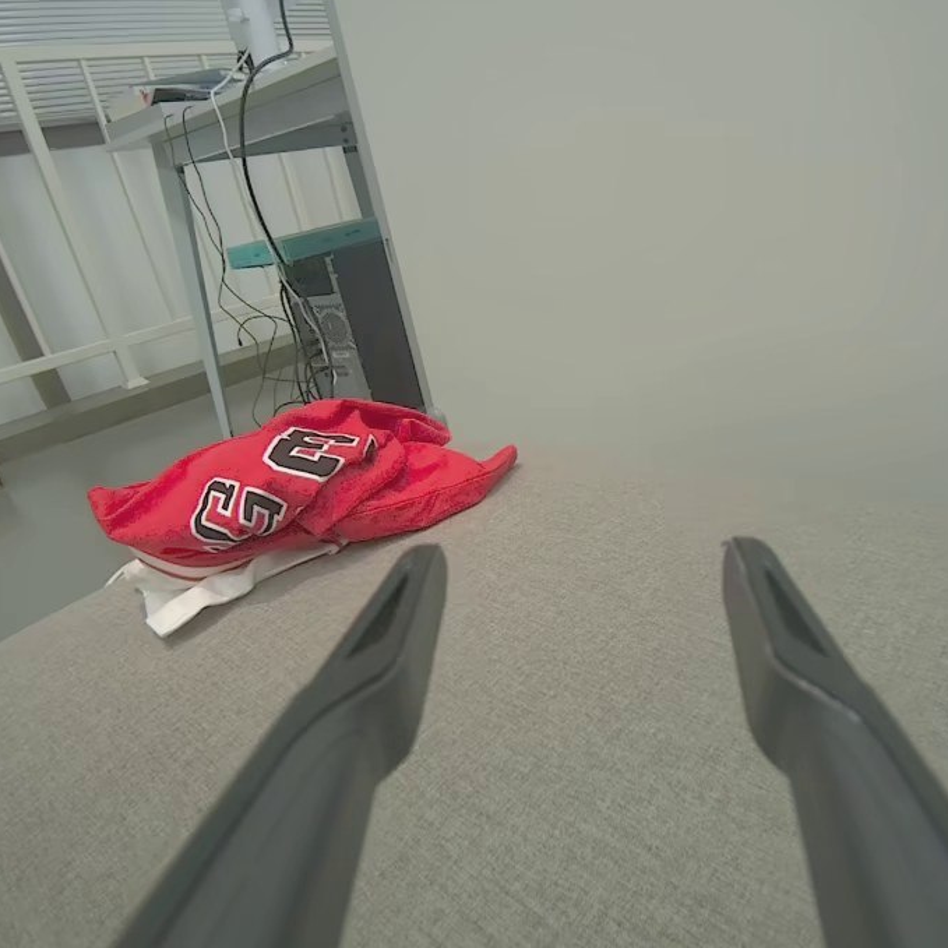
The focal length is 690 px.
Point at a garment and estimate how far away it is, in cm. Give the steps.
Pixel: (342, 475)
Edges: (103, 527), (445, 447)
Span in pixels = √((445 − 103)² + (527 − 447)²) = 351 px
True span ≈ 20.4 cm
Distance = focal length × true span ÷ span in pixels = 690 × 20.4 ÷ 351 = 40.1 cm
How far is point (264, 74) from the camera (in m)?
1.003
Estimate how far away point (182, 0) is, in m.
1.850
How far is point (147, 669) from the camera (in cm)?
34.8
